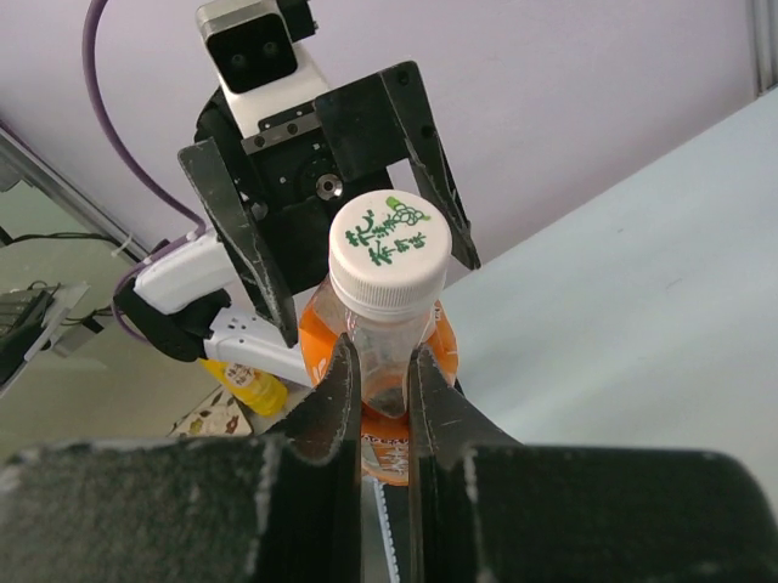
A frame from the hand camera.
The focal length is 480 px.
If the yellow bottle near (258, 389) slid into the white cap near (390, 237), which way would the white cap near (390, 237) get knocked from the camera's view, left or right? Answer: right
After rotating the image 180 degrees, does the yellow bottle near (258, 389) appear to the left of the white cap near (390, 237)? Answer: no
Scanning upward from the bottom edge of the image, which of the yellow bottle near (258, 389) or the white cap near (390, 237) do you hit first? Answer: the yellow bottle
